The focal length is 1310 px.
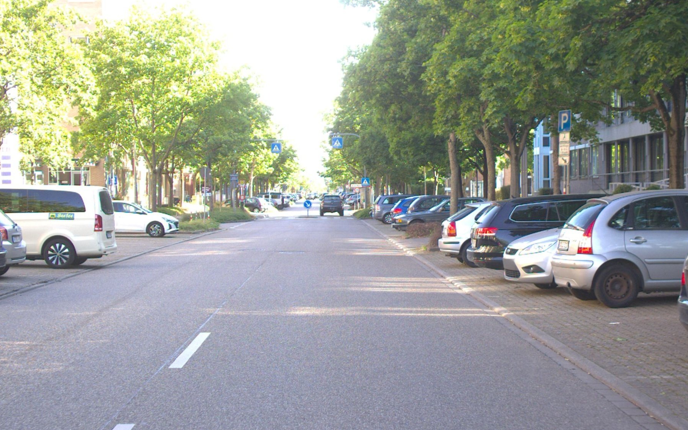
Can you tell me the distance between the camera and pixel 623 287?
17067 mm

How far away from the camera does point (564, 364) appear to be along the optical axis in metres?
11.9

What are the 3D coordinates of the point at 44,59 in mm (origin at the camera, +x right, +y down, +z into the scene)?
(-11811, -6090, 51474)

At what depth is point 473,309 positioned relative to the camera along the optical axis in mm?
17534

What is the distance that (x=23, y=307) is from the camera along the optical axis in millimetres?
18805

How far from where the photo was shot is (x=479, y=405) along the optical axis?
975 cm

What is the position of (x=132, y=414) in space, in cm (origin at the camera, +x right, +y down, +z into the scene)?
(-149, 140, 922)

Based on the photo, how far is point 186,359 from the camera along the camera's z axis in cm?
1218

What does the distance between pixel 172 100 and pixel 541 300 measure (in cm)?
3953

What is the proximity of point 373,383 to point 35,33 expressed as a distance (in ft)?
142

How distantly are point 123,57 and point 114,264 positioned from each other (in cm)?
2890

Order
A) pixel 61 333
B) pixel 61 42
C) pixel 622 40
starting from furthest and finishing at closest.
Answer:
1. pixel 61 42
2. pixel 622 40
3. pixel 61 333

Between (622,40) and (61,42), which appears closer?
(622,40)

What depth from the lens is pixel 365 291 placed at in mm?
20465

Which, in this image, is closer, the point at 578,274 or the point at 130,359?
the point at 130,359

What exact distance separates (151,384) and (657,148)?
225 ft

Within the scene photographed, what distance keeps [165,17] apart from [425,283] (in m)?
38.7

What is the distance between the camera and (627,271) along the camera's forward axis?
16976 millimetres

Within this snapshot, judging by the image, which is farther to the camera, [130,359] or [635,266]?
[635,266]

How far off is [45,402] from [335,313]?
24.0ft

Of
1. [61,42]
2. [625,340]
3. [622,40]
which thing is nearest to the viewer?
[625,340]

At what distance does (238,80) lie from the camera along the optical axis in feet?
187

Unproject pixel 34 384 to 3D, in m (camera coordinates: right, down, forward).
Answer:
(-2.56, 1.39, 10.81)
